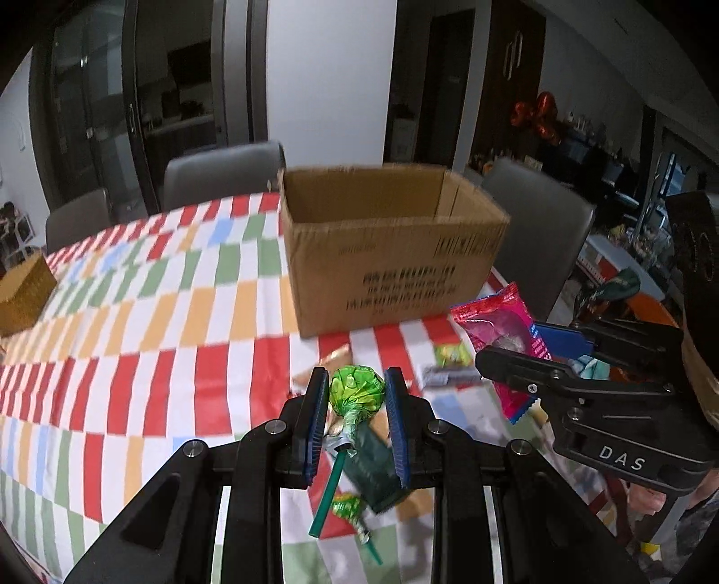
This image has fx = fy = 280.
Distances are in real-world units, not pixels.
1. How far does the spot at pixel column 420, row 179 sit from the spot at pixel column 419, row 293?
0.168 m
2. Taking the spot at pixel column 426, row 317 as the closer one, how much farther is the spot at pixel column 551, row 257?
0.251 m
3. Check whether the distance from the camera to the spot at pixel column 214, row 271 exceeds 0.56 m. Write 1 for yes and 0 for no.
0
